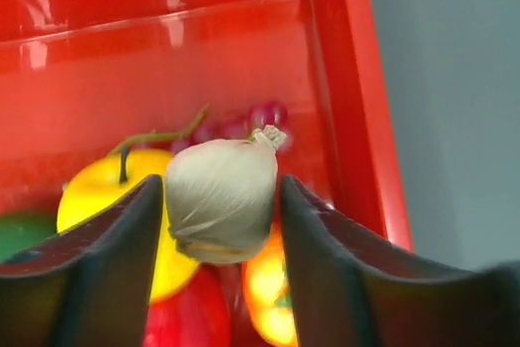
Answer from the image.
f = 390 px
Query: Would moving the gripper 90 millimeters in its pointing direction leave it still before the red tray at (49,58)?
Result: Yes.
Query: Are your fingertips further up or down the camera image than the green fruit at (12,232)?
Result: Up.
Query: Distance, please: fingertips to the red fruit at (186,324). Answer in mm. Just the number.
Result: 114
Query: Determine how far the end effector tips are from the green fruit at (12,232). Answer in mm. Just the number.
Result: 174
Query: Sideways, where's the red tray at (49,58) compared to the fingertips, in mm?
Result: 142 to the left
